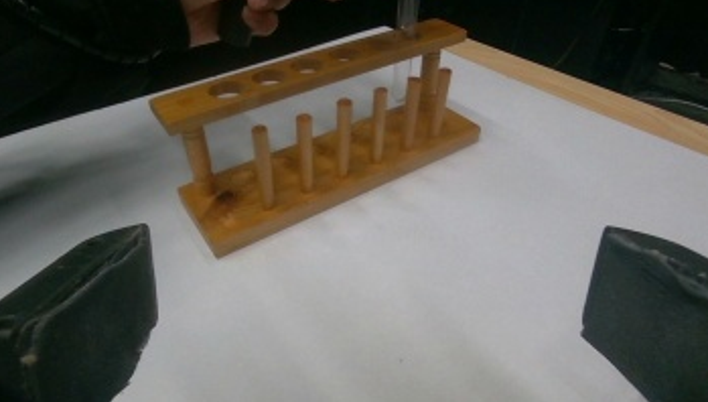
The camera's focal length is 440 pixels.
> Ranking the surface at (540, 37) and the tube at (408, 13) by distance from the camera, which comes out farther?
surface at (540, 37)
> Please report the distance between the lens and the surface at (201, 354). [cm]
22.4
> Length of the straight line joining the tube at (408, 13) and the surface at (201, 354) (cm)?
26.8
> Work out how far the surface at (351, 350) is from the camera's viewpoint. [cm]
22.9
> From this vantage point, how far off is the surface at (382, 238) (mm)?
294
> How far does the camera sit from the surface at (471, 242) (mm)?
294
